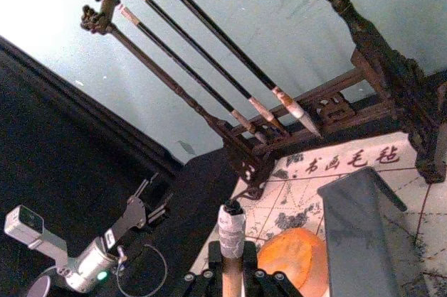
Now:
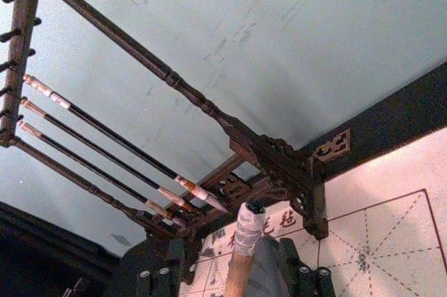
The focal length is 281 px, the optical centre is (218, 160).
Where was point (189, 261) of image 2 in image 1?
[260, 179]
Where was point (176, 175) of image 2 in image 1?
[275, 85]
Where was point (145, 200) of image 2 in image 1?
[231, 109]
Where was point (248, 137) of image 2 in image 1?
[380, 50]
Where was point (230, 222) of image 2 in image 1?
[311, 149]
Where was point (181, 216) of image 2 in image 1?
[264, 132]
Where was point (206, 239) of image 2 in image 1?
[280, 160]
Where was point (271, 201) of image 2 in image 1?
[368, 133]
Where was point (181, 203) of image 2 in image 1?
[270, 118]
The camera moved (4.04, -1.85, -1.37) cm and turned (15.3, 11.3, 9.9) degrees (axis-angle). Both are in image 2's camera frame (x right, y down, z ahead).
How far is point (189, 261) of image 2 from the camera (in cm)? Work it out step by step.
In image 1: (260, 179)
Lens distortion: small
Corrected for the turn = (260, 179) rotated by (-15.3, -11.3, -9.9) degrees = (214, 254)
Shift in x = 214 - 189 = 25 px
Pixels from centre = 214 - 218 = -4 px
Depth = (focal length × move right - pixels from centre × move ahead) / shift = (281 × 4.04 - (-4) × (-1.37)) / 25 = (1135.24 - 5.48) / 25 = 1129.76 / 25 = 45.2 cm
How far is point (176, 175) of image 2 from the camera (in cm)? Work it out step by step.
In image 1: (275, 85)
Lens distortion: small
Corrected for the turn = (275, 85) rotated by (-15.3, -11.3, -9.9) degrees = (211, 159)
Shift in x = 211 - 176 = 35 px
Pixels from centre = 211 - 218 = -7 px
Depth = (focal length × move right - pixels from centre × move ahead) / shift = (281 × 4.04 - (-7) × (-1.37)) / 35 = (1135.24 - 9.59) / 35 = 1125.65 / 35 = 32.2 cm
